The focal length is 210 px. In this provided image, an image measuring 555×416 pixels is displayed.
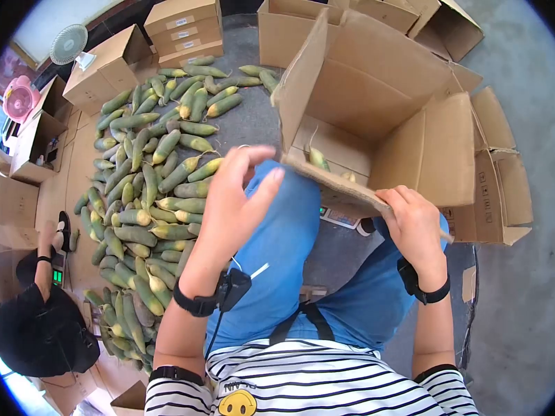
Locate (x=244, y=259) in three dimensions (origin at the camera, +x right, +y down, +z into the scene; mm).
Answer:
(-57, 88, 354)

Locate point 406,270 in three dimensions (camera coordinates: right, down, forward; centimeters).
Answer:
(20.3, 9.8, 28.2)

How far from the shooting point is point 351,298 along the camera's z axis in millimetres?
406

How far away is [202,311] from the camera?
22.6 cm

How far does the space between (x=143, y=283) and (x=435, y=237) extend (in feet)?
2.650

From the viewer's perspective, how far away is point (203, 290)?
21.9 cm

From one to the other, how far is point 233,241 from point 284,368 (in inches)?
7.36

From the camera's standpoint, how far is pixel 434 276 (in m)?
0.223

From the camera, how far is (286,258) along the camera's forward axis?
1.115 feet

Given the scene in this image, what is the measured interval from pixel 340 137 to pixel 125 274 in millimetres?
991

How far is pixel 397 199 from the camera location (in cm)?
24.8

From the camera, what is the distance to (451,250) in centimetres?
78.9

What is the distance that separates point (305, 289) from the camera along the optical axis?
0.760 metres

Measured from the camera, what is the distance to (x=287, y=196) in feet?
1.084

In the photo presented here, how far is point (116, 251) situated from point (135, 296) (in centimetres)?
18.2

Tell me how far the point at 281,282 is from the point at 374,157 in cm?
55.6

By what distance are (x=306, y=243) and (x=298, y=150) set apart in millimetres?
433

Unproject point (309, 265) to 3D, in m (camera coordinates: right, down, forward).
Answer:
(0.120, 0.219, 0.785)
